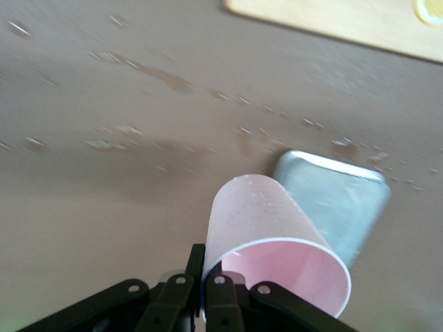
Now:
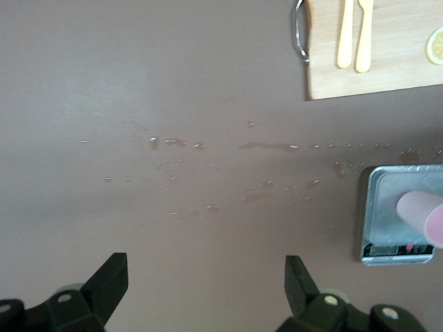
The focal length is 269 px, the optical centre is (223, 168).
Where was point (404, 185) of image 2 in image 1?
[323, 187]
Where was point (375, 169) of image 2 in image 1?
[291, 154]
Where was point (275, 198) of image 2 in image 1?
[140, 156]
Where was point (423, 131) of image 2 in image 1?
[371, 121]
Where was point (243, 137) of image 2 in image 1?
[104, 40]
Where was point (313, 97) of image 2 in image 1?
[233, 7]
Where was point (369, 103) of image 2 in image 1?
[315, 52]
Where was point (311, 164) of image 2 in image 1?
[205, 120]
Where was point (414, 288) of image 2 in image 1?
hidden
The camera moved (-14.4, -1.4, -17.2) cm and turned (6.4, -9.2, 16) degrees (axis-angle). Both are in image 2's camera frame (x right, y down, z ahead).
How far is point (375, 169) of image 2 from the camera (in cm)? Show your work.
In image 1: (291, 154)
Lens distortion: small
With the camera's turn undone = (291, 154) rotated by (-6.4, 9.2, -16) degrees = (336, 158)
Disparity in x = 336 - 375 = -39 px
Pixels from centre = 336 - 223 = 113 px
Depth = (focal length * move right - pixels from centre * move ahead) / disparity = (269 * (-14.4) - 113 * (-17.2)) / (-39) = (-3873.6 - (-1943.6)) / (-39) = -1930 / (-39) = 49.5 cm
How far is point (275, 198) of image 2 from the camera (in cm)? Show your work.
In image 1: (140, 156)
Lens distortion: small
With the camera's turn undone = (140, 156) rotated by (-6.4, 9.2, -16) degrees = (189, 202)
Disparity in x = 189 - 275 = -86 px
Pixels from centre = 189 - 223 = -34 px
Depth = (focal length * move right - pixels from centre * move ahead) / disparity = (269 * (-14.4) - (-34) * (-17.2)) / (-86) = (-3873.6 - 584.8) / (-86) = -4458.4 / (-86) = 51.8 cm
